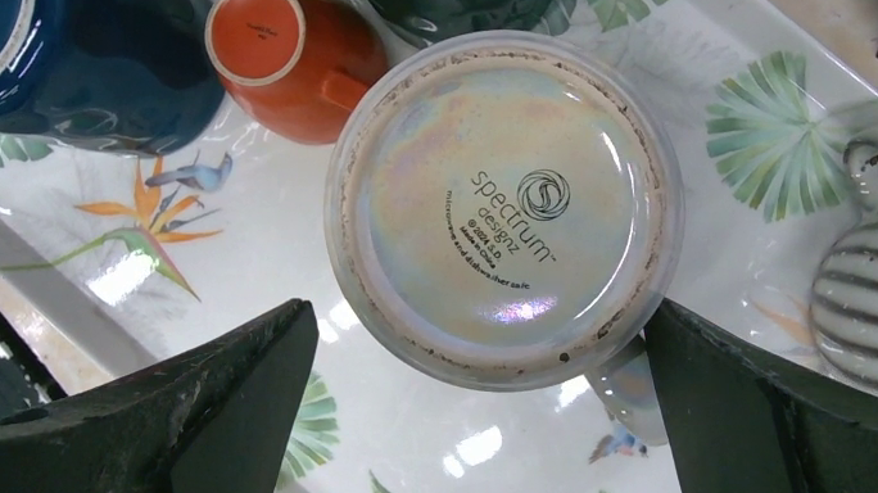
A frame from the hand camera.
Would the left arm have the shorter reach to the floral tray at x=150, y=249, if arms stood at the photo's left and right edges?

Yes

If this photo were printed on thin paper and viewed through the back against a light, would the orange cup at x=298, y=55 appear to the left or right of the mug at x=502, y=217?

Right

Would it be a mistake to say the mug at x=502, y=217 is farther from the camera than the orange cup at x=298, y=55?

Yes

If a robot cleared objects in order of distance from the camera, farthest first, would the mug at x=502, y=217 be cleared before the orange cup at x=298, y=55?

No

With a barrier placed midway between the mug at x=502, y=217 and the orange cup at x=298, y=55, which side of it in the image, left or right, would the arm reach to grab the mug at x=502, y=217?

Right

